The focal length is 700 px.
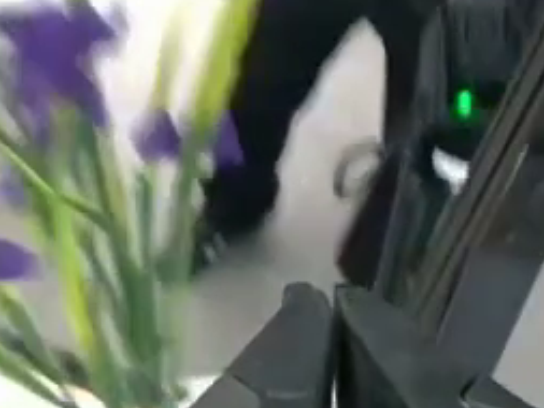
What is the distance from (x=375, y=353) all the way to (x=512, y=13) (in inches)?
15.29

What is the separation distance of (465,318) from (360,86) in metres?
1.73

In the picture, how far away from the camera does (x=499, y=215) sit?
17.2cm

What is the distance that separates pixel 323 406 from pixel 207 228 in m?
1.41

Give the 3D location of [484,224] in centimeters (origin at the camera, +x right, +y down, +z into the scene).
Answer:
(5.4, 0.5, 17.7)

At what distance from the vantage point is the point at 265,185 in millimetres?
1393

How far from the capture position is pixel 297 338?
0.09 metres

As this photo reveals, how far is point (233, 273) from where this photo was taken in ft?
4.82

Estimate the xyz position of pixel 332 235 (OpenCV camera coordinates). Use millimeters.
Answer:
(134, 69, 1557)

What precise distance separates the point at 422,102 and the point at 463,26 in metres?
0.07

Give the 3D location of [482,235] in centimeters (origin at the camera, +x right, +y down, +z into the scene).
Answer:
(5.4, 0.8, 17.9)

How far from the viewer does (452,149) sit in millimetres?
494

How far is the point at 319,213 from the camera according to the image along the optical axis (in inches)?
62.54

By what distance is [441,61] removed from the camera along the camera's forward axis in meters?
0.46

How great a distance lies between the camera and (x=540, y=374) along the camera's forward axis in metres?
1.42

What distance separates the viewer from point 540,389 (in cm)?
139.6

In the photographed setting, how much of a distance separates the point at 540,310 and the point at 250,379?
5.156ft

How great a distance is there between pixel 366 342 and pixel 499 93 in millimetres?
403
